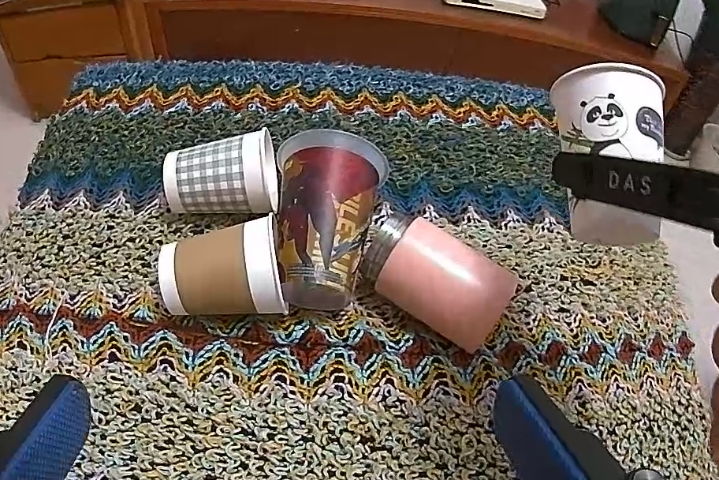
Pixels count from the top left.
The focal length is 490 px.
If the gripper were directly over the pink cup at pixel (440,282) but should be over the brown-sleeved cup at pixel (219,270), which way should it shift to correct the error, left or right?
left
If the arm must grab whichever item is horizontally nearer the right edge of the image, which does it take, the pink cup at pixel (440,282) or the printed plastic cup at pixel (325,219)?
the pink cup
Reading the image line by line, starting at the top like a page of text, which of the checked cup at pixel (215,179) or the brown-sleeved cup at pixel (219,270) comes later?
the brown-sleeved cup
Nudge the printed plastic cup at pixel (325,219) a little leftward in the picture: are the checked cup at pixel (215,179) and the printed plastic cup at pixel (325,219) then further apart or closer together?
closer together
